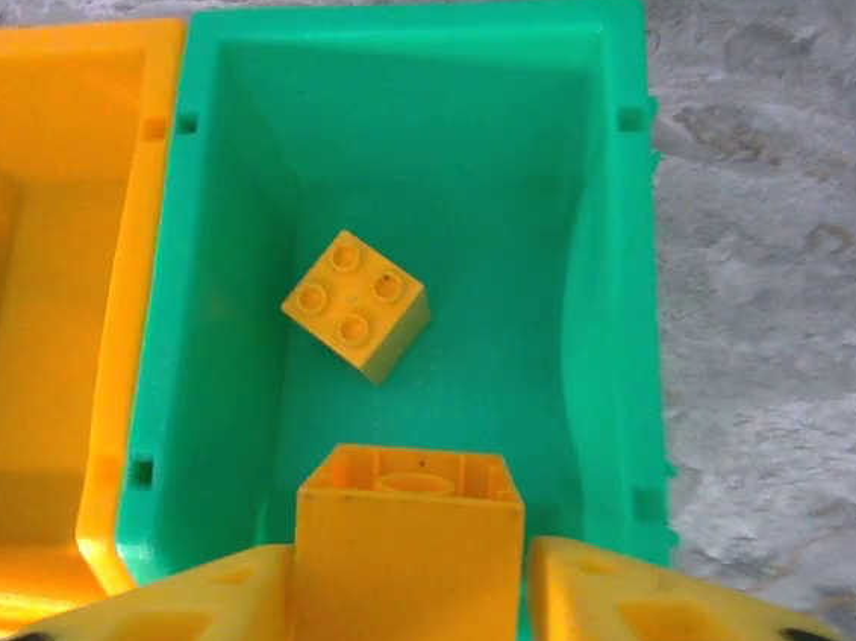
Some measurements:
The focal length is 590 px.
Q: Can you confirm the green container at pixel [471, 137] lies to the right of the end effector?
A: yep
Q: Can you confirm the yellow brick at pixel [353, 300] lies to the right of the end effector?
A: nope
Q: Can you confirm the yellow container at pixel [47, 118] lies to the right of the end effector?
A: nope
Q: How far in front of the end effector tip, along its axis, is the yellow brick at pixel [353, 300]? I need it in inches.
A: 3.9 inches in the pointing direction.
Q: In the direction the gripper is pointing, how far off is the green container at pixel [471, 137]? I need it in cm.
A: The green container at pixel [471, 137] is 14.0 centimetres ahead.
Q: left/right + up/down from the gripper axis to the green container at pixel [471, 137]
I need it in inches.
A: The sideways and vertical offset from the gripper's axis to the green container at pixel [471, 137] is 0.8 inches right and 2.0 inches up.
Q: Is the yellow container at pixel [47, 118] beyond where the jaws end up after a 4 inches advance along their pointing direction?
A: yep
